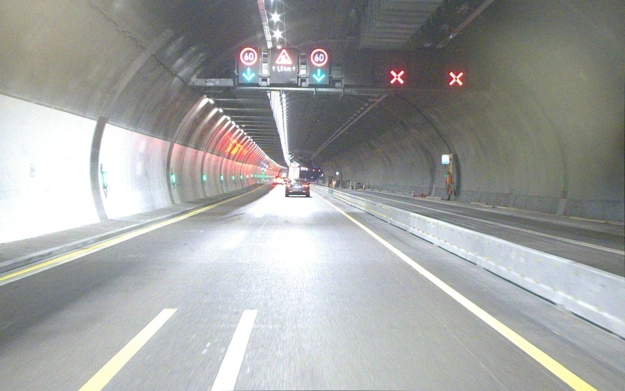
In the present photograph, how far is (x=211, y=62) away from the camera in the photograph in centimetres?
4385

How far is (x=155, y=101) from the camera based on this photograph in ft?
132

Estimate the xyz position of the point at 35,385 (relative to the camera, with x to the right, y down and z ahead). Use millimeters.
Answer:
(-2002, 1408, 8136)

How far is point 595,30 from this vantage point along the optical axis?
3235cm

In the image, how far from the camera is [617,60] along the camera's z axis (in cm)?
3272

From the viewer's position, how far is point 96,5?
24274 mm

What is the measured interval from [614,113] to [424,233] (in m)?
11.0

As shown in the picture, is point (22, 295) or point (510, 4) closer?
point (22, 295)

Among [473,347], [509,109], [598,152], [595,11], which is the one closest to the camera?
[473,347]

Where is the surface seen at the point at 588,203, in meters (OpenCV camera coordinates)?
(10.51, 0.44, 42.12)

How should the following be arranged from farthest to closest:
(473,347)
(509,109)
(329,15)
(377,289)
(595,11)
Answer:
(509,109) > (329,15) > (595,11) > (377,289) > (473,347)

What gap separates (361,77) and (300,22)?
3420mm

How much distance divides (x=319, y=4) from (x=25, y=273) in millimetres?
26925

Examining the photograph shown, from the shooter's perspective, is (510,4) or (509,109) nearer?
(510,4)

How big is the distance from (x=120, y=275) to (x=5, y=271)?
1.80m

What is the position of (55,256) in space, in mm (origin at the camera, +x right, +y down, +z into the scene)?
(-4667, 1178, 20436)

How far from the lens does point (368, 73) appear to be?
1784 inches

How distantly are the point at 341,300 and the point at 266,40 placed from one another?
34723mm

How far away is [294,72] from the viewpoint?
1782 inches

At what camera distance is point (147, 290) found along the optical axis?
1473 centimetres

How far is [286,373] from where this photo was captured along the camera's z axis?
8674 mm

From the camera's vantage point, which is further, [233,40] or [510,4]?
[233,40]

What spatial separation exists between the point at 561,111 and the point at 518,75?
8.65 feet
